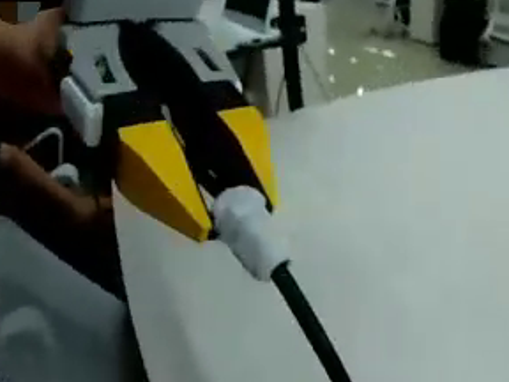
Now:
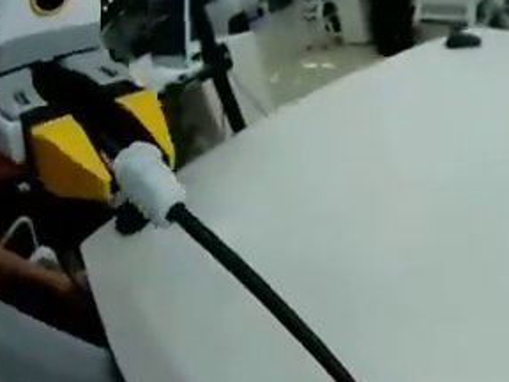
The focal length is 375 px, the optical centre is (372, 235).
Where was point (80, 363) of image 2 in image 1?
[93, 307]
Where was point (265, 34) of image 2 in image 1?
[333, 6]
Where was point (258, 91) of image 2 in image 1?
[318, 62]
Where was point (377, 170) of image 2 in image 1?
[429, 192]
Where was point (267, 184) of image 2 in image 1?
[318, 175]
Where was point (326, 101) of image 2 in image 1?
[389, 102]
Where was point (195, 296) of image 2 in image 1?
[226, 271]
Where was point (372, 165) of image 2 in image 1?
[425, 185]
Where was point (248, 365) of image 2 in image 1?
[269, 357]
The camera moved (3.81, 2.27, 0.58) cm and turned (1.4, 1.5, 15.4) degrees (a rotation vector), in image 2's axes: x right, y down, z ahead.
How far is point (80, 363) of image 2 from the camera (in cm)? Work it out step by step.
Same point in image 1: (93, 307)
Lens distortion: too large to triangulate
Depth by eye ~ 25.7 cm
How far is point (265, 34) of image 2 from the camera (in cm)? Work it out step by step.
Same point in image 1: (333, 6)
Lens distortion: too large to triangulate
Depth by eye ~ 471.0 cm
